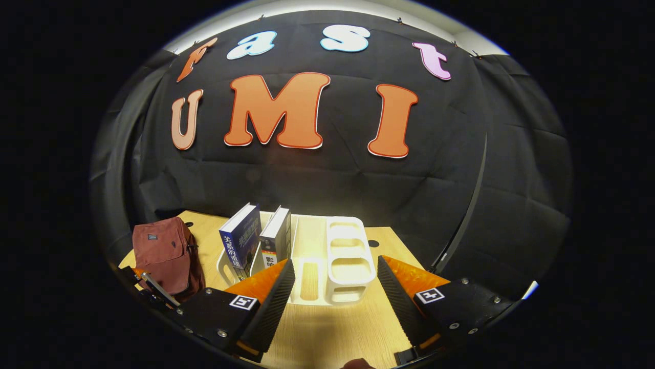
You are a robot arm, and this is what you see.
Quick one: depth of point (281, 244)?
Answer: 12.5 inches.
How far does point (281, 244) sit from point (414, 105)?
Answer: 24.9 inches.
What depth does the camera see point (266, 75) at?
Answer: 15.7 inches.
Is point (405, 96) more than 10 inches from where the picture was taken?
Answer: Yes.
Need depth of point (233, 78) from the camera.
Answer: 15.2 inches.
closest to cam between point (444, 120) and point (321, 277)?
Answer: Point (321, 277).
